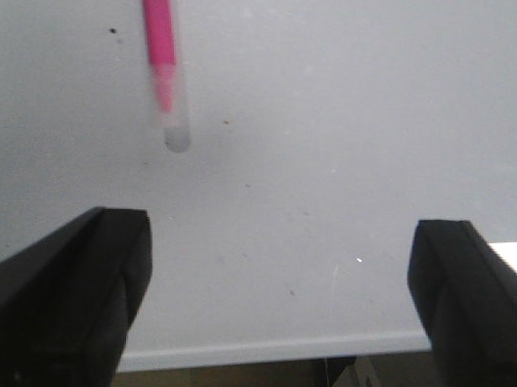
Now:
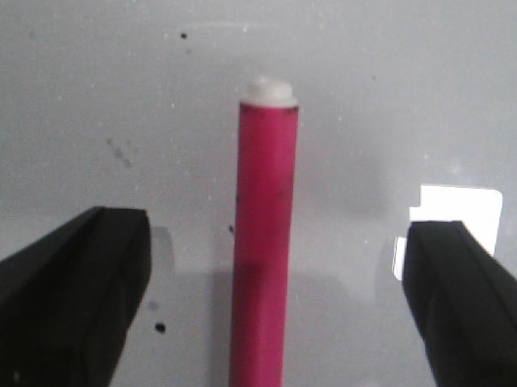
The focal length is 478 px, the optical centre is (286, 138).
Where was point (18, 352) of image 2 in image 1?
on the gripper
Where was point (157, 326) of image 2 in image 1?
[117, 43]
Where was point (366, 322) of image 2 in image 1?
[225, 28]
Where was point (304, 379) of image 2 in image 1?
[196, 64]
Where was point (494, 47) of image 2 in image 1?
out of view
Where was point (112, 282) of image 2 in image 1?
on the gripper
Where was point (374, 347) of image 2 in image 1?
[232, 41]
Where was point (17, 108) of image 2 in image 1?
out of view
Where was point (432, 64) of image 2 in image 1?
out of view
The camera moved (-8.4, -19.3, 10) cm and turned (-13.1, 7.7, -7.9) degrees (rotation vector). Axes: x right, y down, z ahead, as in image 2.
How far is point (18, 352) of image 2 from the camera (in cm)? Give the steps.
Same point in image 1: it moves with the camera, so can't triangulate
Depth ≈ 6.8 cm
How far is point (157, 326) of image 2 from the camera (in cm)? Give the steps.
Same point in image 1: (117, 43)
Lens distortion: small
Without the rotation = (117, 43) rotated by (13.1, -7.7, 7.9) degrees = (48, -120)
Disparity in y = -120 - 326 = -446 px
Pixels from centre = -120 - 138 = -258 px
Depth = (focal length * move down - pixels from centre * move ahead) / disparity = (478 * (-19.3) - (-258) * 10) / (-446) = (-9225.4 - (-2580)) / (-446) = -6645.4 / (-446) = 14.9 cm
